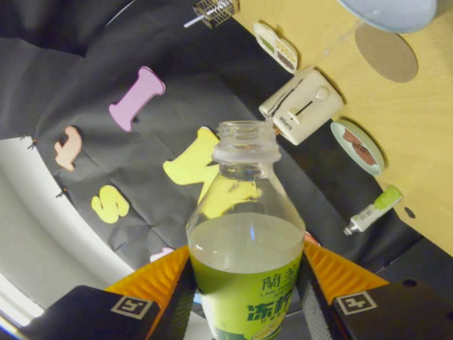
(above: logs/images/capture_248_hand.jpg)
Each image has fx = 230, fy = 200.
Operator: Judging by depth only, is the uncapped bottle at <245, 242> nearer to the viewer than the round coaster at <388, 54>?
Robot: yes
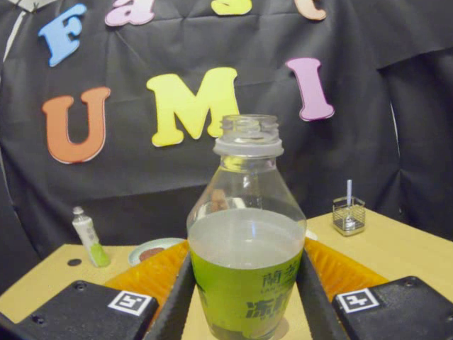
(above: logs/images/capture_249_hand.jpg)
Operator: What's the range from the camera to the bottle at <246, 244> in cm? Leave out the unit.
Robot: 10.0
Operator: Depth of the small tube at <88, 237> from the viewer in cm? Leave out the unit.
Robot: 49.2
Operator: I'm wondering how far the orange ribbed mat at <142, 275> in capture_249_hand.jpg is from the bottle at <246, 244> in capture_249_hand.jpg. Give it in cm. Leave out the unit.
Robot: 6.0
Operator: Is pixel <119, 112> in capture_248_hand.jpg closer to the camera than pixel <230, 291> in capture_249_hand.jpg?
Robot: no
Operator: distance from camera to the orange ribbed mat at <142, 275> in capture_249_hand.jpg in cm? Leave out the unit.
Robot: 10.3
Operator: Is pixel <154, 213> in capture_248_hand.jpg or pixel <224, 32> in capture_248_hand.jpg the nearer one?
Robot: pixel <224, 32> in capture_248_hand.jpg
